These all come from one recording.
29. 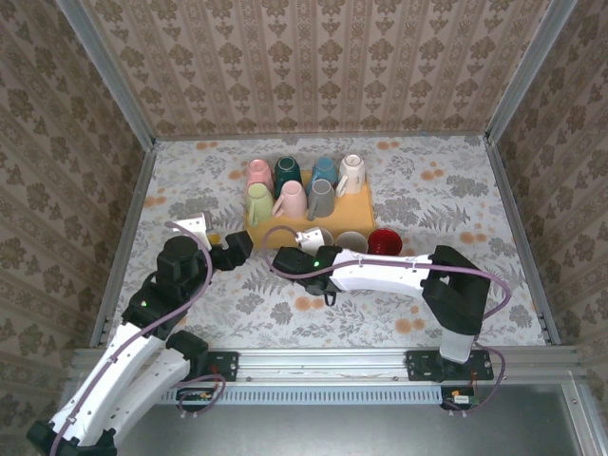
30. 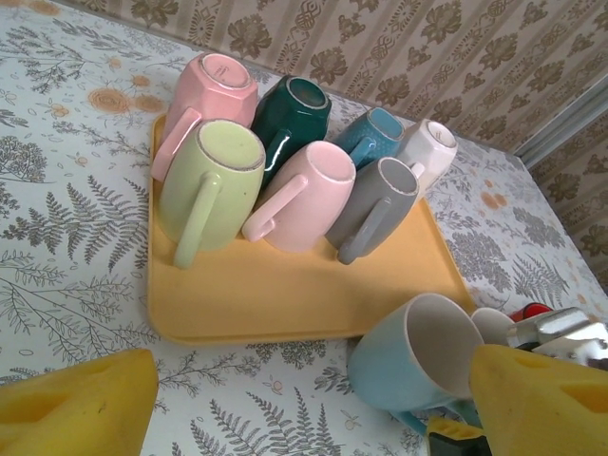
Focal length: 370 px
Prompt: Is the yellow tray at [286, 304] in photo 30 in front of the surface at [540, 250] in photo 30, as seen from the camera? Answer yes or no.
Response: Yes.

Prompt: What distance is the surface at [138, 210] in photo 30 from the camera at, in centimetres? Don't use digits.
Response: Thirty-five centimetres.

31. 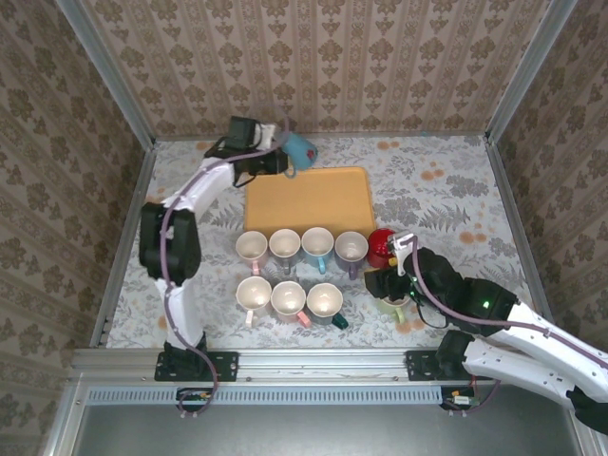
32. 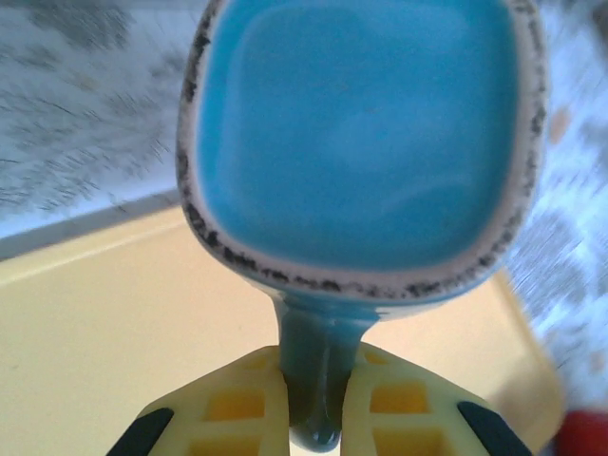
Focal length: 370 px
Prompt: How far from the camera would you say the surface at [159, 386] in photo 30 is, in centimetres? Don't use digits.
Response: Twenty-seven centimetres.

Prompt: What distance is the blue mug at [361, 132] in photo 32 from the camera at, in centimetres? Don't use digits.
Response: Six centimetres.

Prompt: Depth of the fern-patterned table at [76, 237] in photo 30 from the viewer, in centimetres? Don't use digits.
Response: Thirty-one centimetres.

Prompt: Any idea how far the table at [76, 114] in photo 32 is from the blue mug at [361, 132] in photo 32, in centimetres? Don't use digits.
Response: Twenty-three centimetres.

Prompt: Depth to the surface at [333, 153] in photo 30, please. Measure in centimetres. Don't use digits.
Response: Thirty-five centimetres.

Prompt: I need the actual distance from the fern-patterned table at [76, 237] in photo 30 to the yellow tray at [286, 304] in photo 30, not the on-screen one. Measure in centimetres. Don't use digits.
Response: Nineteen centimetres.

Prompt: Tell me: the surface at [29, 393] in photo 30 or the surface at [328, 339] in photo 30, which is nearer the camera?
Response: The surface at [29, 393] in photo 30.

